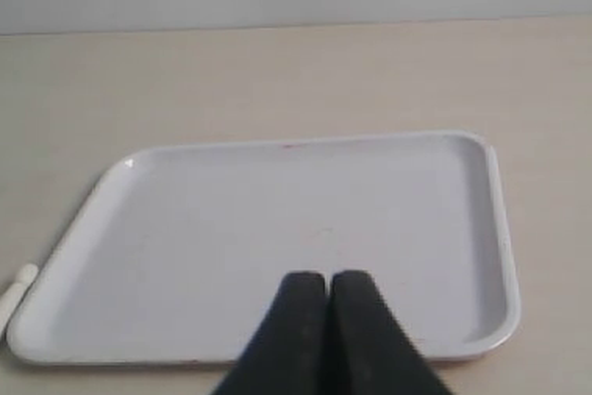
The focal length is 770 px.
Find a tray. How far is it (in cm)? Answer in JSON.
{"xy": [163, 274], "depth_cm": 43.7}
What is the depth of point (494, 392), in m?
0.340
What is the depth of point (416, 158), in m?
0.502
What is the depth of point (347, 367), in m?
0.089
